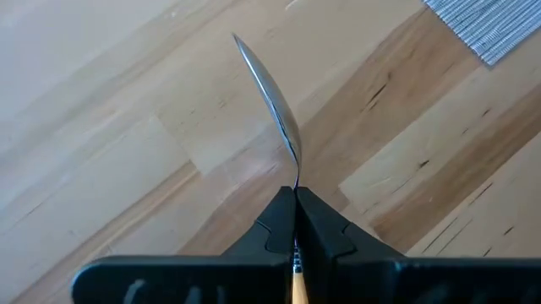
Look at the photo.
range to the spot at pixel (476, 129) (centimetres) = 13.8
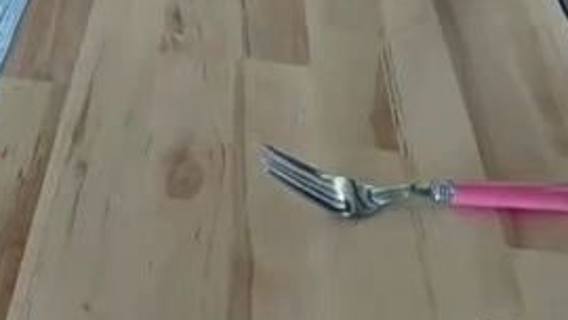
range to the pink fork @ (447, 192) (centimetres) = 35.6
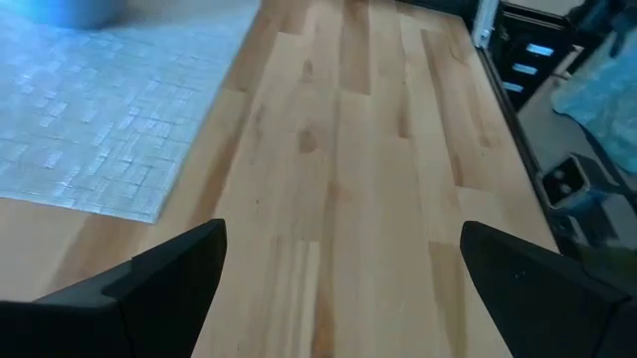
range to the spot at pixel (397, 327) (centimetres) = 23.2
